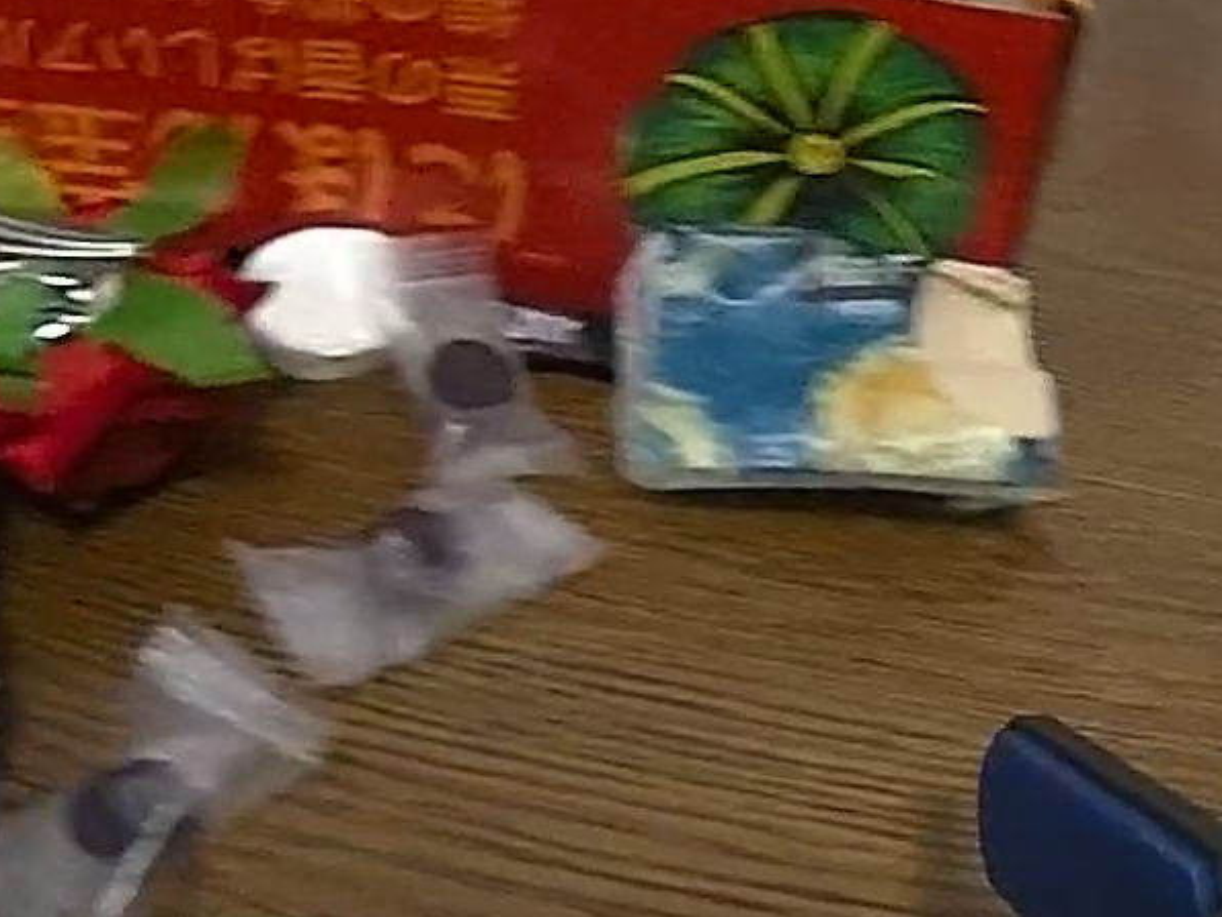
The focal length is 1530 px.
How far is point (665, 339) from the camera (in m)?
0.238
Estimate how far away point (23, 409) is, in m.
0.202
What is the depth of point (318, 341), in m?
0.247
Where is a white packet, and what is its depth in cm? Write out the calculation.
Pixel: (456, 556)
Endpoints: (268, 622), (581, 528)
Size in pixels = sqrt((581 - 268)**2 + (622 - 528)**2) = 327 px
Actual size ~ 4.7 cm
Distance = focal length * actual size / size in pixels = 1530 * 4.7 / 327 = 22.0 cm
